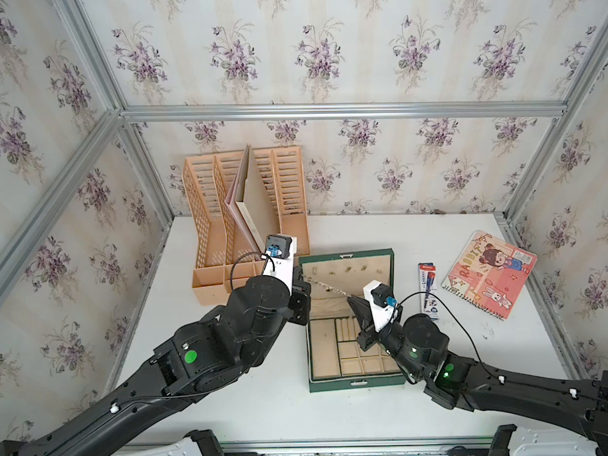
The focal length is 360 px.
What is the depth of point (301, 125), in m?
1.03
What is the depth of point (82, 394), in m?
0.83
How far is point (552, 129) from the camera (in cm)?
101.5
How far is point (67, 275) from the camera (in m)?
0.80
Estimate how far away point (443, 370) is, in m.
0.63
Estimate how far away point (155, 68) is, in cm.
89.6
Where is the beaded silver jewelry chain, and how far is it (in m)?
(331, 276), 0.885 m
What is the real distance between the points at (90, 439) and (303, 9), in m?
0.89
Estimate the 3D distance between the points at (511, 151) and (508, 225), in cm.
28.8
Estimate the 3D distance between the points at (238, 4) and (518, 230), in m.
1.09
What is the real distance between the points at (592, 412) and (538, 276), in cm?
77.9
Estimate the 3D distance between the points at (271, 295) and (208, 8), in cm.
72.7
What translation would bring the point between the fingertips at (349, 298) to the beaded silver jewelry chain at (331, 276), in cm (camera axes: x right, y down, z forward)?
-3.6, -3.4, 13.2
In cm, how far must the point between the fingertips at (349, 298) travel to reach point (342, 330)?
18.0
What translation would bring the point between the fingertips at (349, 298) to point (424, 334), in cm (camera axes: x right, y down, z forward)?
11.2, 3.5, -17.2
